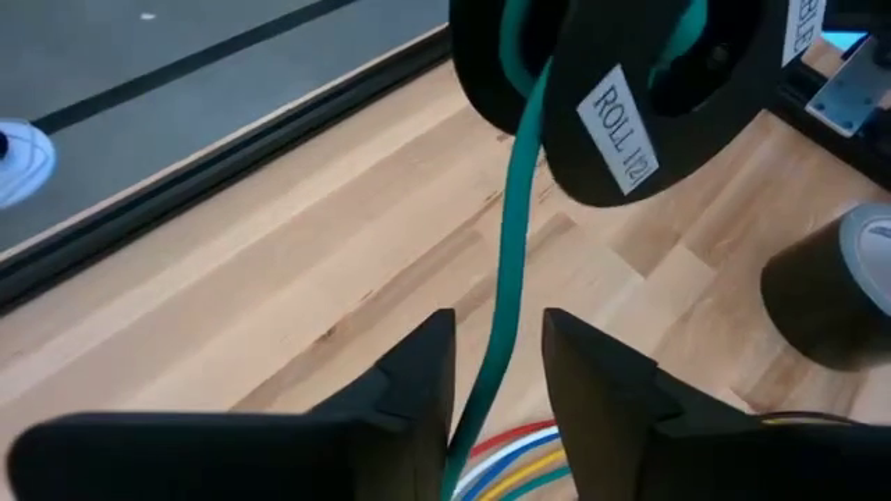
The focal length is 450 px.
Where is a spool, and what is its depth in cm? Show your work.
Pixel: (827, 276)
Endpoints: (826, 226), (826, 365)
Apparent size = 365 - 226 = 139 px
True size ~ 10.4 cm
Depth = focal length * true size / apparent size = 450 * 10.4 / 139 = 33.7 cm
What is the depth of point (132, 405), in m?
0.267
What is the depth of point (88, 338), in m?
0.281
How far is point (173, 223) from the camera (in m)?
0.324
